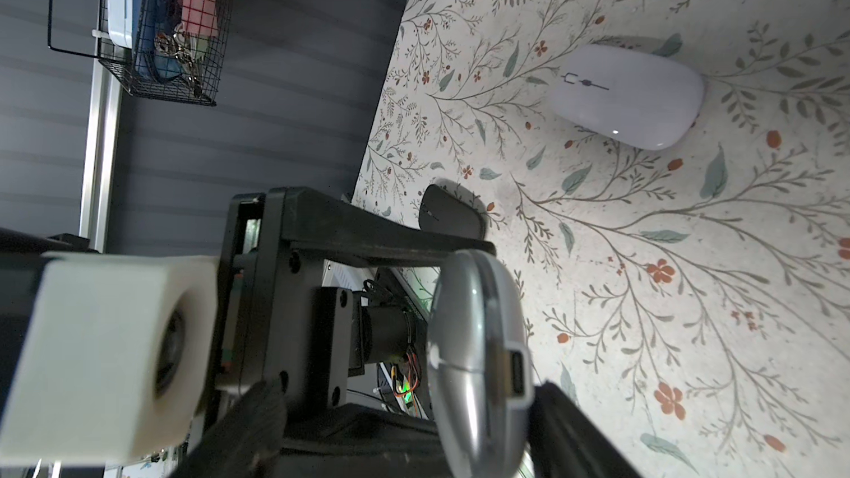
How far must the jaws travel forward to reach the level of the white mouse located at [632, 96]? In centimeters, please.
Approx. 19 cm
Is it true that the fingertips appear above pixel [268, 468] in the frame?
Yes
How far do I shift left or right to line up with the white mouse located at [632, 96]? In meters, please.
Right: 0.15 m
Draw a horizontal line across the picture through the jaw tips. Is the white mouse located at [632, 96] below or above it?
Above
